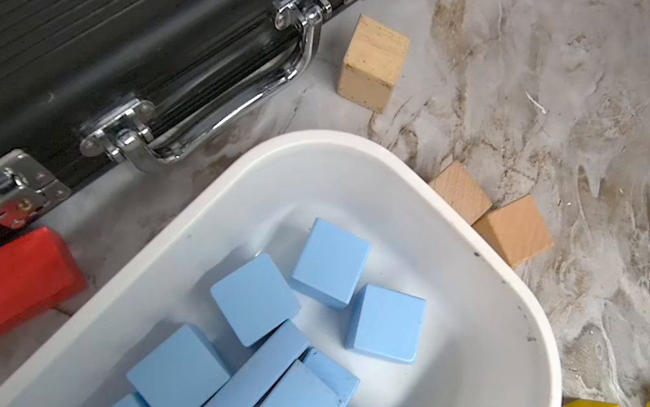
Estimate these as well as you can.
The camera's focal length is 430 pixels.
| estimated 3D distance, the point at 592,51 to the point at 311,242 | 23.9 cm. |
| the point at 311,242 camera range | 20.4 cm. |
| sensor-to-point at 509,362 distance | 18.8 cm. |
| camera depth of the point at 294,353 | 19.0 cm. |
| the point at 180,244 vs the point at 592,51 closest | The point at 180,244. |
